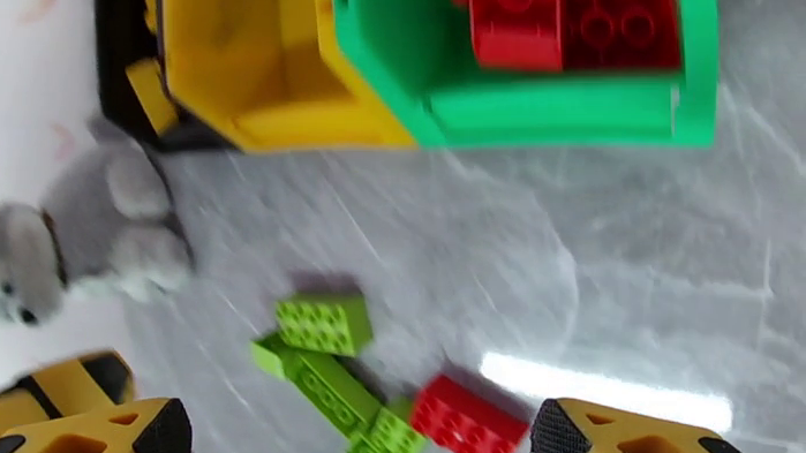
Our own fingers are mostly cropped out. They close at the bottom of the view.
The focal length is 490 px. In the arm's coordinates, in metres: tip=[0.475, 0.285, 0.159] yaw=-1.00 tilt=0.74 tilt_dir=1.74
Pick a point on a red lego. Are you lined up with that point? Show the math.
Red lego: at (465, 423)
Spot straight below the gripper: (576, 242)
Error right in the picture ≈ -0.038 m
Error up in the picture ≈ -0.106 m
Picture right, in the arm's axes = (cos(yaw), sin(yaw)) = (cos(-1.00), sin(-1.00)) = (0.540, -0.841)
Picture up, in the arm's axes = (-sin(yaw), cos(yaw)) = (0.841, 0.540)
Move = error right × picture right + error up × picture up = -0.038 × (0.540, -0.841) + (-0.106) × (0.841, 0.540) = (-0.110, -0.025) m
Goal = tip + move = (0.475, 0.285) + (-0.110, -0.025) = (0.365, 0.260) m
Distance to move = √((-0.110)² + (-0.025)²) = 0.113 m
Lined up (within 0.02 m)? 0.113 ≥ 0.02, so no
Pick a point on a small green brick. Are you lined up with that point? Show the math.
Small green brick: at (330, 324)
Spot straight below the gripper: (576, 242)
Error right in the picture ≈ -0.131 m
Error up in the picture ≈ -0.072 m
Picture right, in the arm's axes = (cos(yaw), sin(yaw)) = (cos(-1.00), sin(-1.00)) = (0.540, -0.841)
Picture up, in the arm's axes = (-sin(yaw), cos(yaw)) = (0.841, 0.540)
Move = error right × picture right + error up × picture up = -0.131 × (0.540, -0.841) + (-0.072) × (0.841, 0.540) = (-0.131, 0.071) m
Goal = tip + move = (0.475, 0.285) + (-0.131, 0.071) = (0.344, 0.356) m
Distance to move = √((-0.131)² + 0.071²) = 0.149 m
Lined up (within 0.02 m)? 0.149 ≥ 0.02, so no
